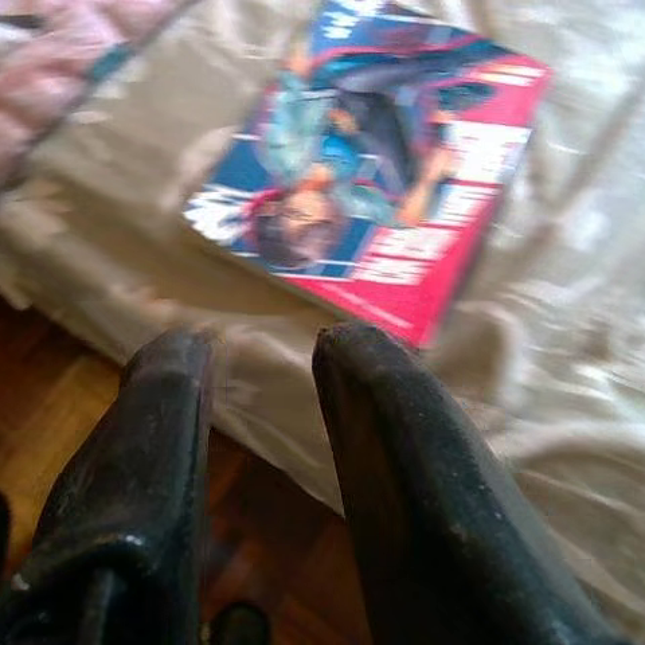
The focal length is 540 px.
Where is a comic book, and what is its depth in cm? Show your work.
Position in the image: (380, 163)
Endpoints: (264, 97), (493, 211)
Apparent span = √((493 − 264)² + (211 − 97)²) = 256 px
Actual span ≈ 14.9 cm
Depth = focal length × actual span / apparent span = 540 × 14.9 / 256 = 31.4 cm
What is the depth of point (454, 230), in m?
0.302
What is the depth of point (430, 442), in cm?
6.1
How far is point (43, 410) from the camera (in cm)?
79.0
